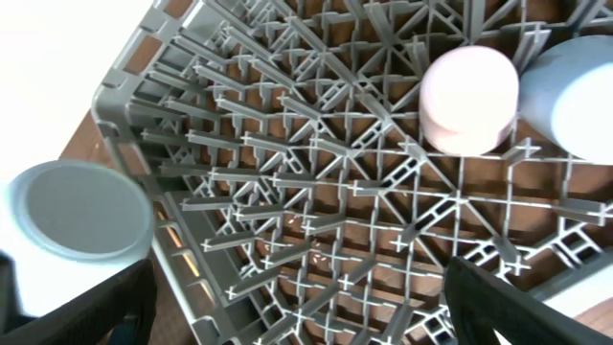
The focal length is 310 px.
From the camera's viewpoint, would 'go right of the pink cup @ (468, 101)' be a good hint for finding the light-blue cup @ (575, 91)?
Yes.
If the arm reached for the image centre instead of the pink cup @ (468, 101), which way would it be off from the pink cup @ (468, 101), right or left?
Left.
